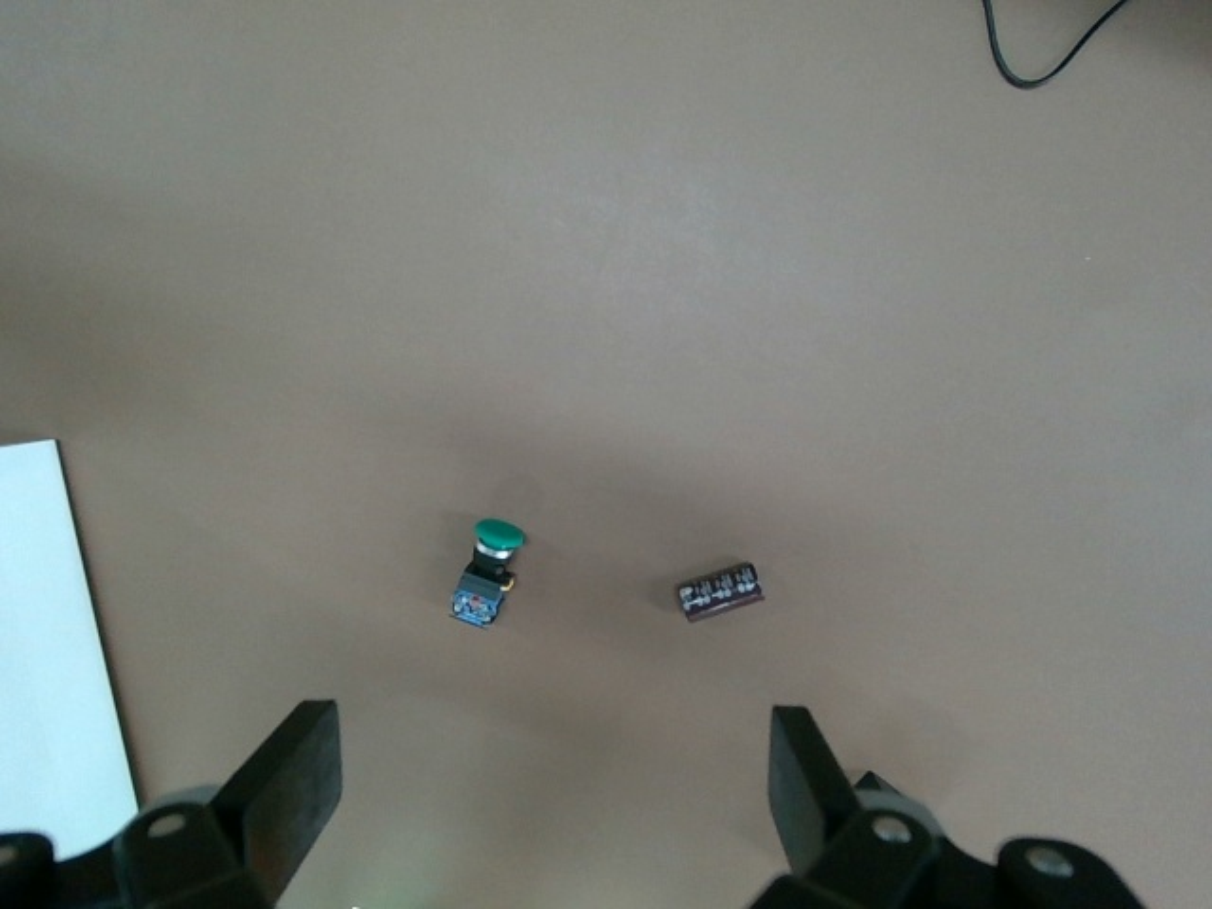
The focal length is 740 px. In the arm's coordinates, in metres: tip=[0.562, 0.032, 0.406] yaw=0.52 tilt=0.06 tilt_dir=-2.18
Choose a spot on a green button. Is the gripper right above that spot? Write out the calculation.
Green button: at (489, 569)
Where the gripper would land: (621, 458)
Gap right in the image ≈ -0.103 m
Gap up in the image ≈ -0.082 m
Image right, in the arm's axes = (cos(yaw), sin(yaw)) = (cos(0.52), sin(0.52)) = (0.868, 0.497)
Image up, in the arm's axes = (-sin(yaw), cos(yaw)) = (-0.497, 0.868)
Move = gap right × image right + gap up × image up = -0.103 × (0.868, 0.497) + (-0.082) × (-0.497, 0.868) = (-0.049, -0.122) m
Target = tip + move = (0.562, 0.032) + (-0.049, -0.122) = (0.513, -0.090) m
Distance to move = √((-0.049)² + (-0.122)²) = 0.131 m
Lined up (within 0.02 m)? 0.131 ≥ 0.02, so no
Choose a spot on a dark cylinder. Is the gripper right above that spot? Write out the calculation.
Dark cylinder: at (718, 591)
Where the gripper would land: (621, 458)
Gap right in the image ≈ 0.073 m
Gap up in the image ≈ -0.100 m
Image right, in the arm's axes = (cos(yaw), sin(yaw)) = (cos(0.52), sin(0.52)) = (0.868, 0.497)
Image up, in the arm's axes = (-sin(yaw), cos(yaw)) = (-0.497, 0.868)
Move = gap right × image right + gap up × image up = 0.073 × (0.868, 0.497) + (-0.100) × (-0.497, 0.868) = (0.113, -0.051) m
Target = tip + move = (0.562, 0.032) + (0.113, -0.051) = (0.675, -0.019) m
Distance to move = √(0.113² + (-0.051)²) = 0.124 m
Lined up (within 0.02 m)? 0.124 ≥ 0.02, so no
